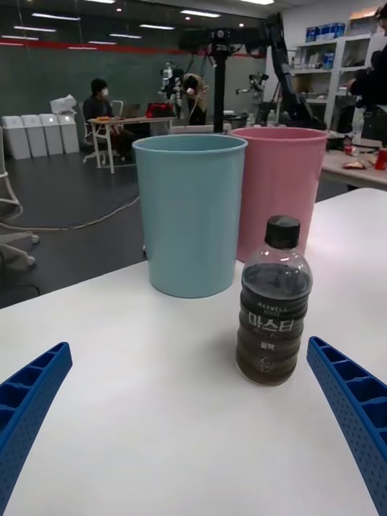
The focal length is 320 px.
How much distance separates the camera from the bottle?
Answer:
~0.295 m
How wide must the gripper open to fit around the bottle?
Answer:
~0.067 m
